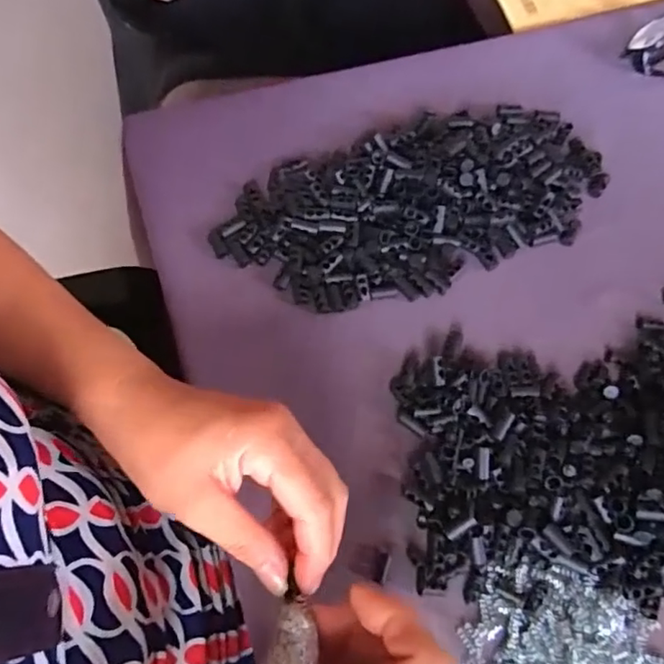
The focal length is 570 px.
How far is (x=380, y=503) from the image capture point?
334mm

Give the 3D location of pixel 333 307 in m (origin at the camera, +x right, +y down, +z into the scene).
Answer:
(0.000, -0.016, 0.373)

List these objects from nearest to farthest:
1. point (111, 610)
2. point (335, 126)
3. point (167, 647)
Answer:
point (111, 610) < point (167, 647) < point (335, 126)

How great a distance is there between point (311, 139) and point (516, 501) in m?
0.287

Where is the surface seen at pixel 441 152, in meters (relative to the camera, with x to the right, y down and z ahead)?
(0.074, -0.123, 0.399)

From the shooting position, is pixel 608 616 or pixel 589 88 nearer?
pixel 608 616

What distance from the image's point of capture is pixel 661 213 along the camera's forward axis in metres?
0.431

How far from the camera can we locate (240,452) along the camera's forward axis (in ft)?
0.828

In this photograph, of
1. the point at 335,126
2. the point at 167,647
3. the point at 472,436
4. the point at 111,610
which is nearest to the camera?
the point at 111,610

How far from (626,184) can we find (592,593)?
287 mm

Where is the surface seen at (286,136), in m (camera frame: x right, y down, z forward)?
(-0.035, -0.146, 0.426)

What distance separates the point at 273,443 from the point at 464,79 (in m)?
0.341

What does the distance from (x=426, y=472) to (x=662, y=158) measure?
31.0 cm

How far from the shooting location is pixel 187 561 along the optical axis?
333mm

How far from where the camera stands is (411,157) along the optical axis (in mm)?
399

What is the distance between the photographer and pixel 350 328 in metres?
0.369

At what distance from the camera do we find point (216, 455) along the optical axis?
0.829ft

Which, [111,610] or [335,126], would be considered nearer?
[111,610]

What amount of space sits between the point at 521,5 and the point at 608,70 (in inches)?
4.15

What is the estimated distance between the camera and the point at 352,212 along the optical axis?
384mm

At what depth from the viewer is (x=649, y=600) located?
1.037 feet

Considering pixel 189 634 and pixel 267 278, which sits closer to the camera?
pixel 189 634

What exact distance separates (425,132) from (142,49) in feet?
1.780
